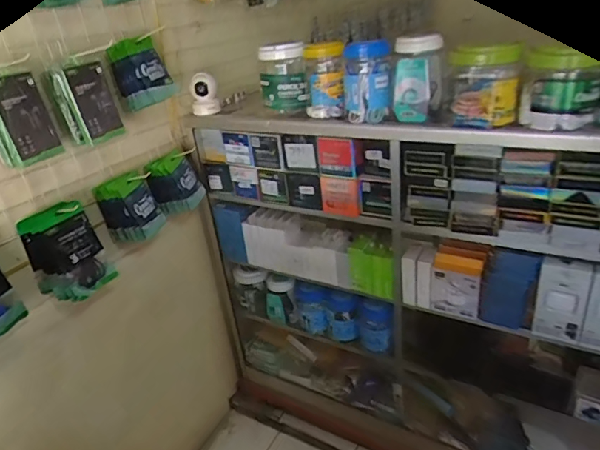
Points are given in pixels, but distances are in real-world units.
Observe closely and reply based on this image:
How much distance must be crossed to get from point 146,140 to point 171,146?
0.297 ft

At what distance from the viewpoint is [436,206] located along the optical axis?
36.99 inches

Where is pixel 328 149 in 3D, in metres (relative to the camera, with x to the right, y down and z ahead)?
(0.067, -0.182, 1.050)

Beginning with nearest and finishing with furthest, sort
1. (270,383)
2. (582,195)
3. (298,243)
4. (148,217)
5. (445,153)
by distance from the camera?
(582,195), (445,153), (148,217), (298,243), (270,383)

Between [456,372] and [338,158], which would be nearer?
[338,158]

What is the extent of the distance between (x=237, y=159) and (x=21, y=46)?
55.0 centimetres

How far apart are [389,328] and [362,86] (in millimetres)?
655

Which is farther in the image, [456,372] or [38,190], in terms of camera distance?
[456,372]

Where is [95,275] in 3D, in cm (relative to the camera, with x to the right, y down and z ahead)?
(-45.6, 11.3, 98.0)

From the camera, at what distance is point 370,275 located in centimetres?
113.4

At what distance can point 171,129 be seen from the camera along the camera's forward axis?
1.337 meters

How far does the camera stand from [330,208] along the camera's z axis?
1.109m

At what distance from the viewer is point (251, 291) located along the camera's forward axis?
1.503 m

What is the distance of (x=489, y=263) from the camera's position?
3.033ft

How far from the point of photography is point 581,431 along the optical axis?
1038 mm

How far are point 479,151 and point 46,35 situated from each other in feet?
3.039

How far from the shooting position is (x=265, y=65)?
114.2 centimetres

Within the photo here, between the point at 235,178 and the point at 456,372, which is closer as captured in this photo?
the point at 456,372

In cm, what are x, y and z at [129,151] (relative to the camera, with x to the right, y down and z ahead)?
(-46.5, -20.1, 119.8)

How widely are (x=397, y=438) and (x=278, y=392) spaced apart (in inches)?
19.20

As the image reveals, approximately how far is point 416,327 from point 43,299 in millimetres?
961

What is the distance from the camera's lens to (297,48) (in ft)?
3.523

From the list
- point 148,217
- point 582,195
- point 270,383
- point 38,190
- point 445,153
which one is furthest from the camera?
point 270,383
